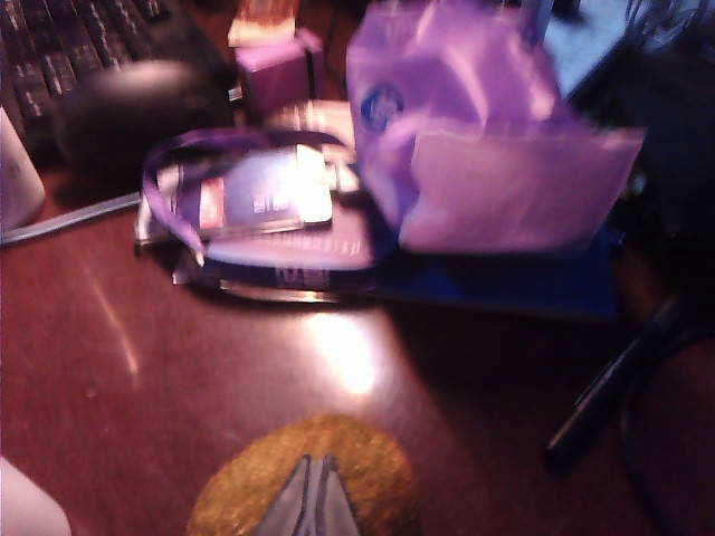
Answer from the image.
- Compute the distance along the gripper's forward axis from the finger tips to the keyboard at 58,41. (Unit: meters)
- 0.337 m
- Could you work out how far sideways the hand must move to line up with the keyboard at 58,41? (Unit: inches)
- 8.7 in left
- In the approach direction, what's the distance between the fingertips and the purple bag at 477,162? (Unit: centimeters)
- 12.7 cm
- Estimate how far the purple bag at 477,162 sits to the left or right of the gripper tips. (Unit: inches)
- 2.0 in right
